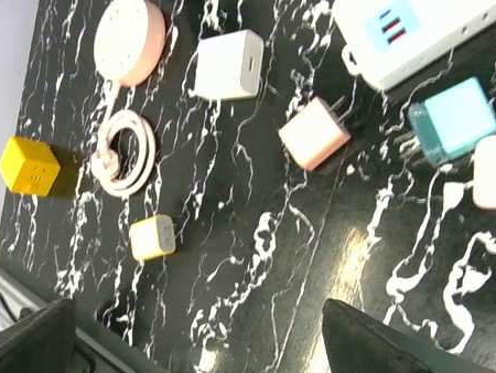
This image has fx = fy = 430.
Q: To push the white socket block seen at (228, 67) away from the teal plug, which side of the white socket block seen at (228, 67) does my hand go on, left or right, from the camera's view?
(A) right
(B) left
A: A
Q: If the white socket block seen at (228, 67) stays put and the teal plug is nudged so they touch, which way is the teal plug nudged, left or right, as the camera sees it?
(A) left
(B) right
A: A
